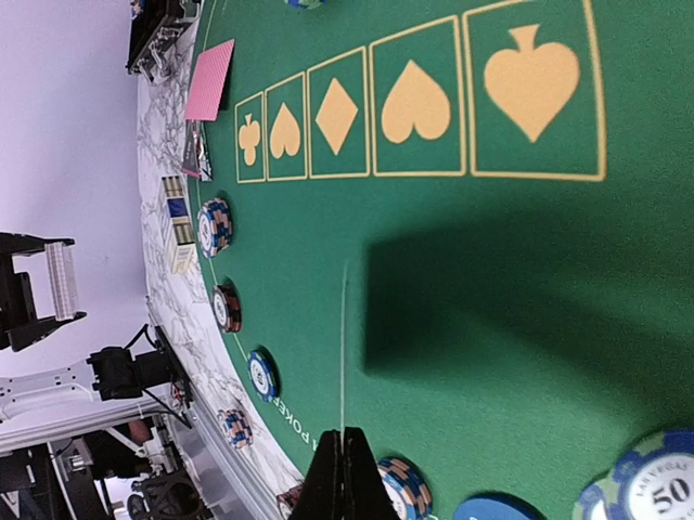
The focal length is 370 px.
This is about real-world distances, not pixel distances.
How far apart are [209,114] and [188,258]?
18.0cm

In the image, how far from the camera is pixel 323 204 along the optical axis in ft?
0.579

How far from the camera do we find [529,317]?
10.2 cm

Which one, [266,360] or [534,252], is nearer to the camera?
[534,252]

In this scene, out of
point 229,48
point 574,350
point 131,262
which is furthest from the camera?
point 131,262

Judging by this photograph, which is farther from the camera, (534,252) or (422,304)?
(422,304)

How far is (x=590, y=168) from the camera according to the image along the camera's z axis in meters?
0.081

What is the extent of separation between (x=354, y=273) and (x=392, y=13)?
4.39 inches

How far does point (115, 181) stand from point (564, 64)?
777mm

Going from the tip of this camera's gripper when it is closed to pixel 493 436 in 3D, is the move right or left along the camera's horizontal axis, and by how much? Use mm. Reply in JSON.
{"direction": "right", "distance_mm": 55}

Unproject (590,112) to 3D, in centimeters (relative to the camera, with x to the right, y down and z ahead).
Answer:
(6.6, -3.8, 7.8)

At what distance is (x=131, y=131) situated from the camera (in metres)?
0.644

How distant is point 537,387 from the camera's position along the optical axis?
102 mm

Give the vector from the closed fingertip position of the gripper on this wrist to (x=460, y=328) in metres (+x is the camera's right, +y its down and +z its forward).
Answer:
(0.041, -0.027, 0.031)

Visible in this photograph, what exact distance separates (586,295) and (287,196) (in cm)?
15.5

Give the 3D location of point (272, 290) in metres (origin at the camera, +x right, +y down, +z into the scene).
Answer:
(-0.041, 0.021, 0.232)

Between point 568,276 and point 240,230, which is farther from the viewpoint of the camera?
point 240,230

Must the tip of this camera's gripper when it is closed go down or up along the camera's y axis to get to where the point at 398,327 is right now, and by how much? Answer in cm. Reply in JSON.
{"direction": "up", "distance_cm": 2.3}

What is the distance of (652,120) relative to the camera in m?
0.065

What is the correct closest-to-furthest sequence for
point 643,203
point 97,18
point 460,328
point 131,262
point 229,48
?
point 643,203, point 460,328, point 229,48, point 97,18, point 131,262

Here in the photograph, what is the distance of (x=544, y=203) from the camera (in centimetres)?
9.4

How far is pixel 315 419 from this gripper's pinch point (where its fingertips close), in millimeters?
134

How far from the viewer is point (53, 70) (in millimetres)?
505

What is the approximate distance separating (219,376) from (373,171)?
318 mm

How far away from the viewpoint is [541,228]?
3.77 inches

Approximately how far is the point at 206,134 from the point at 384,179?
212 millimetres

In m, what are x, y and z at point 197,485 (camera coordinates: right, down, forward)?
(-0.367, 0.597, 0.804)
